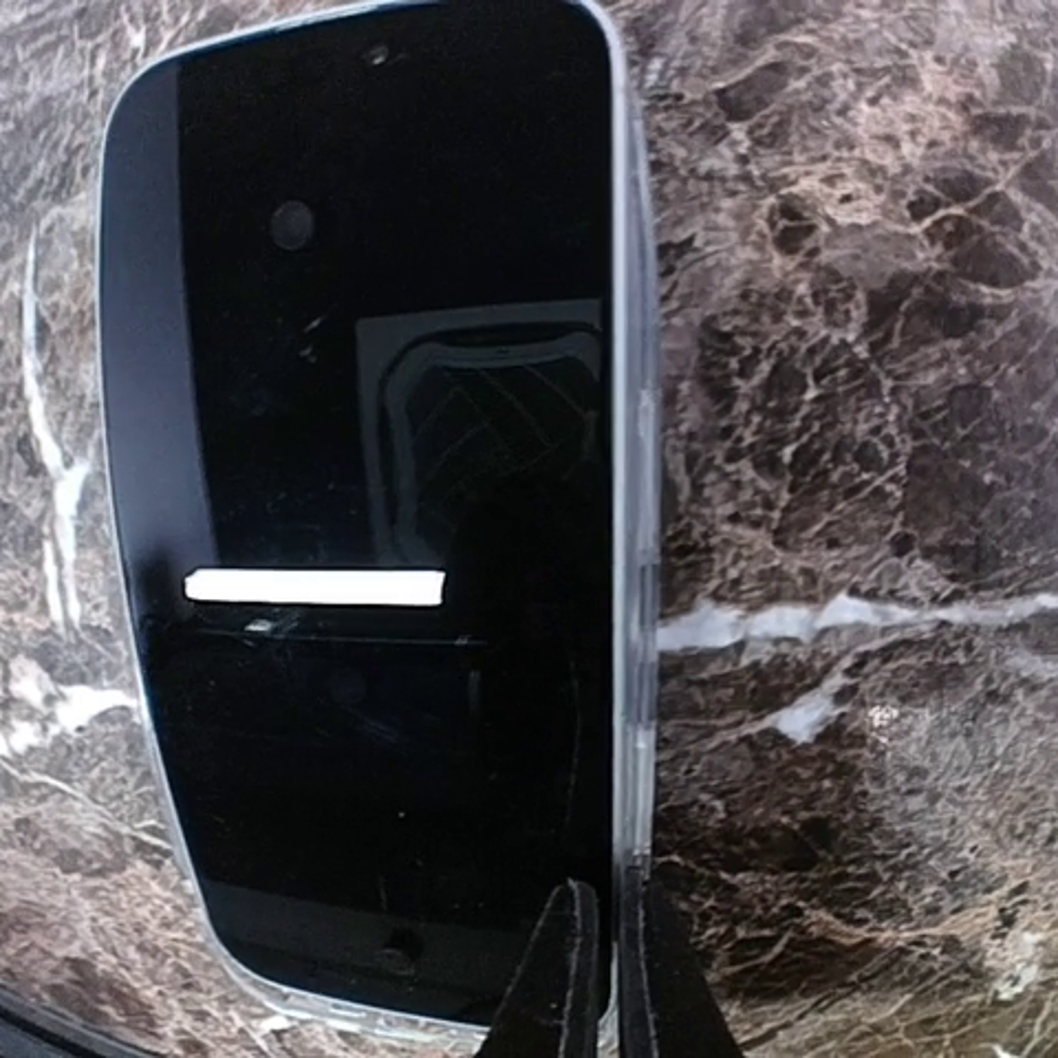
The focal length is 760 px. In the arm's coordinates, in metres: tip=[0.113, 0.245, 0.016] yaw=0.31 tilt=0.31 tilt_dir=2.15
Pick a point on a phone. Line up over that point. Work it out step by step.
Phone: at (378, 252)
Spot straight below the gripper: (608, 915)
Offset right in the picture ≈ -0.025 m
Offset up in the picture ≈ 0.085 m
Picture right, in the arm's axes = (cos(yaw), sin(yaw)) = (cos(0.31), sin(0.31)) = (0.952, 0.305)
Picture up, in the arm's axes = (-sin(yaw), cos(yaw)) = (-0.305, 0.952)
Move = offset right × picture right + offset up × picture up = -0.025 × (0.952, 0.305) + 0.085 × (-0.305, 0.952) = (-0.050, 0.073) m
Goal = tip + move = (0.113, 0.245) + (-0.050, 0.073) = (0.063, 0.318) m
Distance to move = √((-0.050)² + 0.073²) = 0.088 m
Lined up before the move (within 0.02 m)? 0.088 ≥ 0.02, so no
